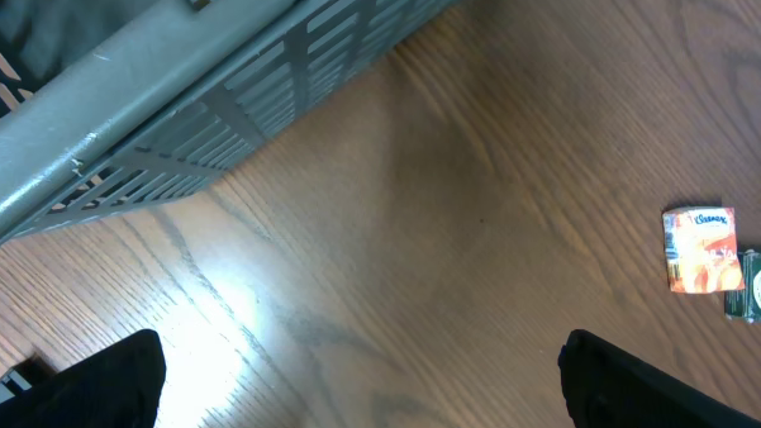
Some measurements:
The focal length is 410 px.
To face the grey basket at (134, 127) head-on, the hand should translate 6.7 cm left and 4.1 cm up.
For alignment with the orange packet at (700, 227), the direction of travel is right.
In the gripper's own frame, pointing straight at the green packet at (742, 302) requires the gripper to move down.
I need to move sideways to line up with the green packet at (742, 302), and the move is 34.9 cm right.
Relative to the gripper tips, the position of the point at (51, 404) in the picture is lower.
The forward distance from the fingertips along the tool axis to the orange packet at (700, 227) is 24.2 cm.
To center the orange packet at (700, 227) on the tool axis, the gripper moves 29.8 cm right and 9.7 cm down.
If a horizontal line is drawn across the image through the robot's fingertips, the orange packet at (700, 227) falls above it.
